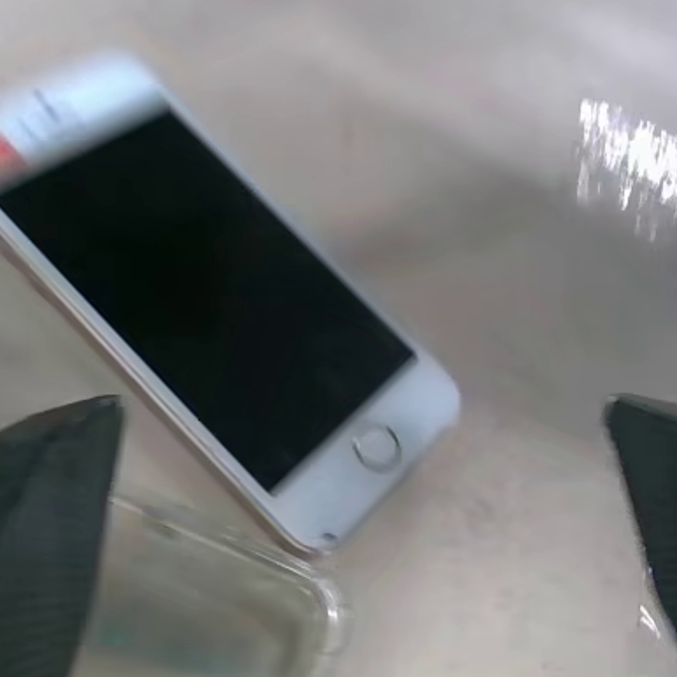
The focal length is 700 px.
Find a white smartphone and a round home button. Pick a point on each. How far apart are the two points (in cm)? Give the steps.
White smartphone: pixel (328, 358), depth ≈ 14.8 cm
Round home button: pixel (374, 446), depth ≈ 14.3 cm
Offset in the image plane ≈ 2.1 cm
Depth offset = 14.8 - 14.3 = 0.5 cm
Distance = sqrt(offset in the image plane^2 + depth offset^2) = sqrt(2.1^2 + 0.5^2) = 2.2 cm
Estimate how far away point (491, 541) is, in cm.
14.4
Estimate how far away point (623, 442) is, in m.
0.099
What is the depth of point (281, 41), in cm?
19.2
